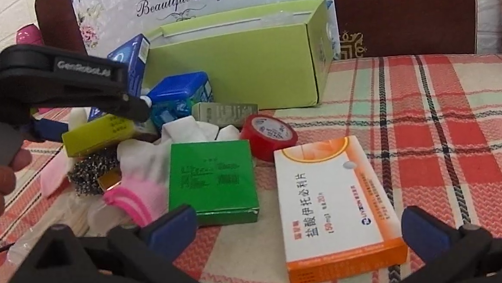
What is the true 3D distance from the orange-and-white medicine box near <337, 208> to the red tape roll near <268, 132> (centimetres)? ~9.7 centimetres.
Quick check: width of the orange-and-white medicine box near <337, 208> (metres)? ~0.065 metres.
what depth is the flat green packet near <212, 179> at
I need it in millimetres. ~210 millimetres.
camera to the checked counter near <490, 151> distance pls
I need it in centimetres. ~22.8 centimetres.
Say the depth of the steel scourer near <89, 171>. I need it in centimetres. ~23.6 centimetres.
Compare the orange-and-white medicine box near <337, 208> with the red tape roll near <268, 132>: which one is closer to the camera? The orange-and-white medicine box.
